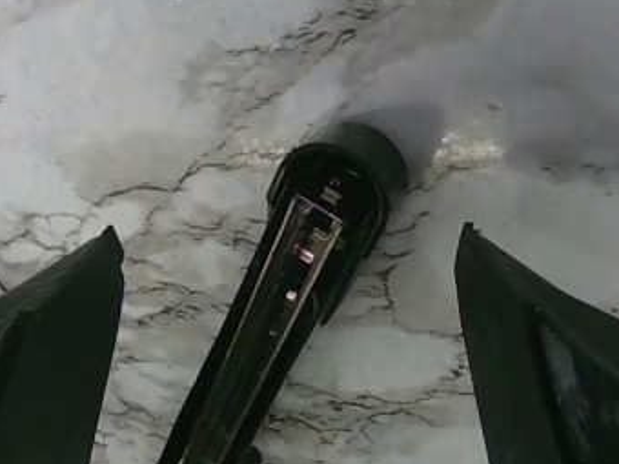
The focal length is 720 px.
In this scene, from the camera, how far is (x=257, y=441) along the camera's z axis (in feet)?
0.842

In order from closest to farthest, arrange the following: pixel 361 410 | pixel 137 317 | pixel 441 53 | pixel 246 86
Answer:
pixel 441 53, pixel 246 86, pixel 361 410, pixel 137 317

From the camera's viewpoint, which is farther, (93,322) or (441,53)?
(441,53)

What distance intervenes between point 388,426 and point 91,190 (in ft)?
0.392

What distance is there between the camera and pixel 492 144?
0.548ft

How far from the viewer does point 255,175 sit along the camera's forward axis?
20.0 centimetres

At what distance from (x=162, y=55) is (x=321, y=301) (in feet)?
0.261

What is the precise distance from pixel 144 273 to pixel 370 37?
11.7 cm

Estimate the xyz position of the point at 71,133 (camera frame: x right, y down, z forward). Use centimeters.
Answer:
(-7.4, -3.1, 22.3)

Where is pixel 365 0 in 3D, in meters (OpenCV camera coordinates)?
(0.013, -0.054, 0.162)

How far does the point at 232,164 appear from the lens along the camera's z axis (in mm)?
202

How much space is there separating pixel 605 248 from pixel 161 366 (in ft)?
0.520

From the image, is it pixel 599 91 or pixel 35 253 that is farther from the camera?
pixel 35 253

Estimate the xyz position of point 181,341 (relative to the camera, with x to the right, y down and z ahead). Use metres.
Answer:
(-0.043, 0.036, 0.248)

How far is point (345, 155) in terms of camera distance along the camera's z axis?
0.156 metres

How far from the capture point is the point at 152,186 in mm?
219

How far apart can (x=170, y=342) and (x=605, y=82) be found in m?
0.165

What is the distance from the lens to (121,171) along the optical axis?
0.726 feet

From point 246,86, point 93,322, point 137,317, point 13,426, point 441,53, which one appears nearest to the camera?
point 13,426

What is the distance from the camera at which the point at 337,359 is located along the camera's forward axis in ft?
0.727

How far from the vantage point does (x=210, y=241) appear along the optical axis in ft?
0.721

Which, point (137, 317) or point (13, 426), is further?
point (137, 317)
